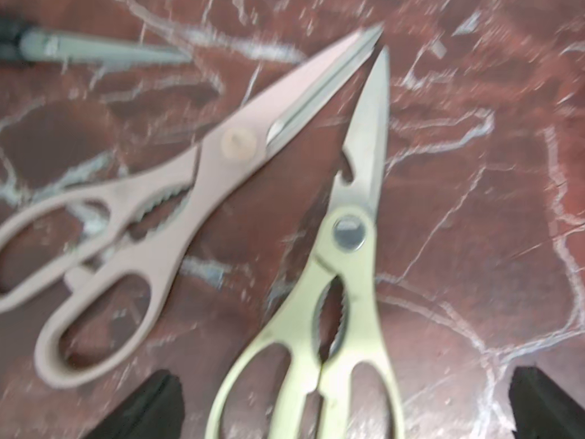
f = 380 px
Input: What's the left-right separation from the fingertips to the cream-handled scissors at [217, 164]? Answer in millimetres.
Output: 58 millimetres to the left.
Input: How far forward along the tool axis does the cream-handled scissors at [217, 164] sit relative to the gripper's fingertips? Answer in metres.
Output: Around 0.091 metres.
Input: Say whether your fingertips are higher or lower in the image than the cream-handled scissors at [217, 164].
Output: Lower.
